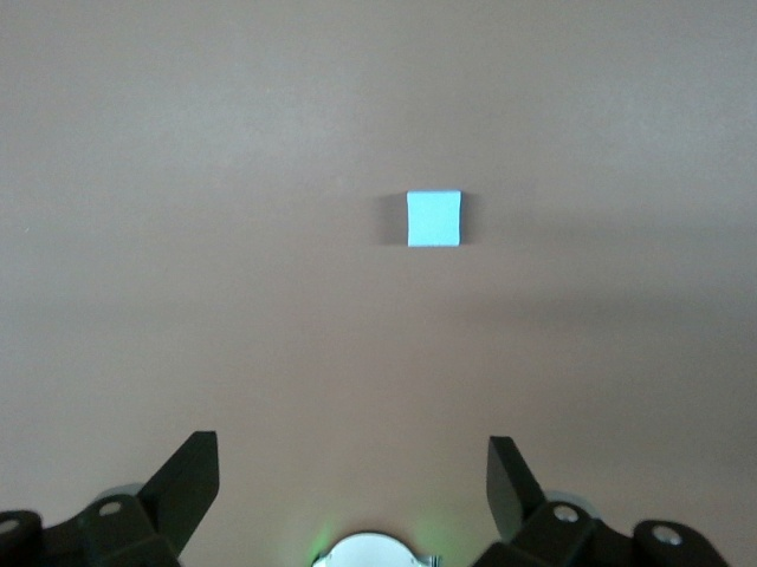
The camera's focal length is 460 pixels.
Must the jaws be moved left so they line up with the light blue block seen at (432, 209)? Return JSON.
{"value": false}
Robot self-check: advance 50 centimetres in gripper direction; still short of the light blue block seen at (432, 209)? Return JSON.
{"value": false}
